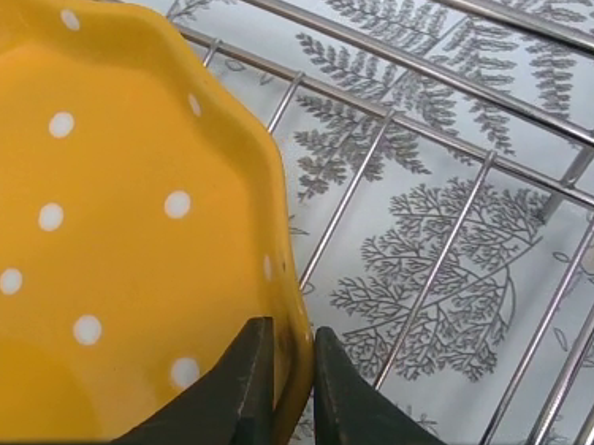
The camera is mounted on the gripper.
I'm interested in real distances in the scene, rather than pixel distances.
### What distance separates point [450, 365] from point [3, 95]? Use a full sentence.
Going straight from point [450, 365] to point [3, 95] covers 150 mm.

### camera to point [566, 174] distance pls
Use a full sentence.
Point [566, 174] appears at a camera distance of 184 mm.

### Report the point-to-point distance between point [5, 100] and point [531, 344]. Use a full sentence.
A straight line from point [5, 100] to point [531, 344] would be 166 mm long.

### please estimate depth for point [415, 78]
Use a full sentence.
The depth of point [415, 78] is 197 mm.

